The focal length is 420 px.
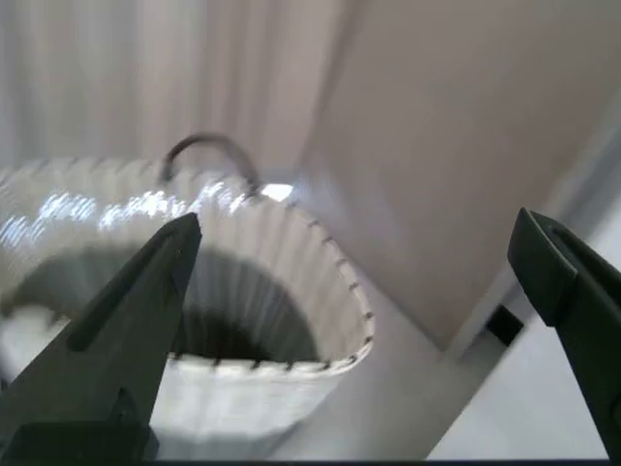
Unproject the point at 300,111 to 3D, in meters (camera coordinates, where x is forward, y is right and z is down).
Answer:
(1.363, -0.031, -0.395)

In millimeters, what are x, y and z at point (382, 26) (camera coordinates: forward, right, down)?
(1174, 204, -587)

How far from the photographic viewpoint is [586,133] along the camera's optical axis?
83.0cm

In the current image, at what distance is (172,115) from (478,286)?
92.3 centimetres

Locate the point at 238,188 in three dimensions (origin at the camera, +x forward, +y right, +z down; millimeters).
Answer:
(665, -113, -71)

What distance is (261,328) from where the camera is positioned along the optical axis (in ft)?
2.439

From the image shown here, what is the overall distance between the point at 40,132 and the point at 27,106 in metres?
0.070

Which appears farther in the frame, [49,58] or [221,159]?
[221,159]

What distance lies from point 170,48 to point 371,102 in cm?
56.4

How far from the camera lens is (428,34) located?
3.516 feet

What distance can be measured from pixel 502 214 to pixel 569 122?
238mm

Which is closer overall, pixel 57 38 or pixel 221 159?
pixel 57 38

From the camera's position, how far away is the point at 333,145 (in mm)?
1352

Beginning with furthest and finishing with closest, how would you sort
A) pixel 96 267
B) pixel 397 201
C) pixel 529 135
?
pixel 397 201 > pixel 529 135 > pixel 96 267

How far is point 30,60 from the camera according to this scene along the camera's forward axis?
0.917 metres

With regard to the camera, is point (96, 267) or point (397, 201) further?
point (397, 201)

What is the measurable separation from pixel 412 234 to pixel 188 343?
653 mm

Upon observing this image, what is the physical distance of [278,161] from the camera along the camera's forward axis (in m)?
1.453

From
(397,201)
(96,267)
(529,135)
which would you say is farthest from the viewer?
(397,201)

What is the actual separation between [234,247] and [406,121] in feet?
2.197

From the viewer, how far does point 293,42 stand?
3.920 ft

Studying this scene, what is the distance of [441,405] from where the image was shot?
97.9 centimetres

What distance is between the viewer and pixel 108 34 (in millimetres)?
953
